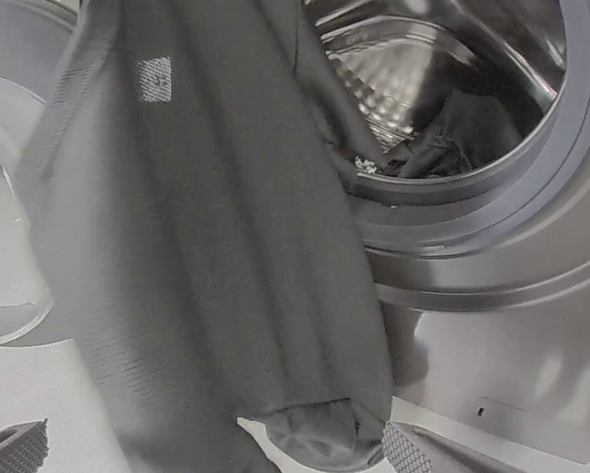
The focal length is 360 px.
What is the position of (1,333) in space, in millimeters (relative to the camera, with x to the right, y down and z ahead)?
(-361, 123, 342)

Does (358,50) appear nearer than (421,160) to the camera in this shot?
No

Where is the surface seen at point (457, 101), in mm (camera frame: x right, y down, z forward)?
(192, -154, 402)

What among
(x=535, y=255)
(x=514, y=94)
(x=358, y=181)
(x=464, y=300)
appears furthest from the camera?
(x=514, y=94)

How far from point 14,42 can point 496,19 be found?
1.700ft

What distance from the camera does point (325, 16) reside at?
49.7cm

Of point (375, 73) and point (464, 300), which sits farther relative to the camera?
point (375, 73)

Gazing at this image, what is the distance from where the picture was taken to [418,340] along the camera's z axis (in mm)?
390

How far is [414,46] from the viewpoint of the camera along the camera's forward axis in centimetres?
47.3

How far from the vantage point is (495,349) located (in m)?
0.330

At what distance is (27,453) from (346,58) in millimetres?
599

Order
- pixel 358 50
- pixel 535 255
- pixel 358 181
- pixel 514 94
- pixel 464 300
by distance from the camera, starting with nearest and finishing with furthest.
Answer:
pixel 535 255 → pixel 464 300 → pixel 358 181 → pixel 514 94 → pixel 358 50

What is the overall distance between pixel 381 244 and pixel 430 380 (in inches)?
8.49

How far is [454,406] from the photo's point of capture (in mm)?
434

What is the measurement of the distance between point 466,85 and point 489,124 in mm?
125

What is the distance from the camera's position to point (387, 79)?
538 millimetres

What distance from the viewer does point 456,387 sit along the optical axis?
40.5cm

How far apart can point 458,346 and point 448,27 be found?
1.235ft

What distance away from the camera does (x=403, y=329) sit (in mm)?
392

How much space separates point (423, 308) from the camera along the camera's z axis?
0.352 m

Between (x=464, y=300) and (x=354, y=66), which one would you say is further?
(x=354, y=66)

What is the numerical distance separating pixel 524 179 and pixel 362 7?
1.196 feet

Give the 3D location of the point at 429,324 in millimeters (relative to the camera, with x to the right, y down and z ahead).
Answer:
(139, 87, 362)
